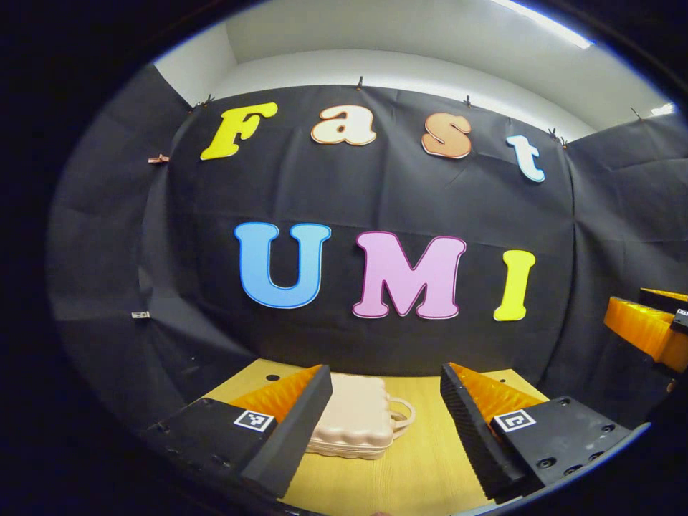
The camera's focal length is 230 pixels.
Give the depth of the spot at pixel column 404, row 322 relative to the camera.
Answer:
Roughly 772mm
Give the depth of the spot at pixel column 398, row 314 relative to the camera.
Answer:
Roughly 774mm
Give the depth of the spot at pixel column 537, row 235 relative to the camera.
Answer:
Roughly 681mm
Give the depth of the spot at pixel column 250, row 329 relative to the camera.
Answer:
Roughly 897mm
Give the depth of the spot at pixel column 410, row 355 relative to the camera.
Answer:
Roughly 783mm
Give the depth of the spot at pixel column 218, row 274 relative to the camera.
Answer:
Roughly 878mm
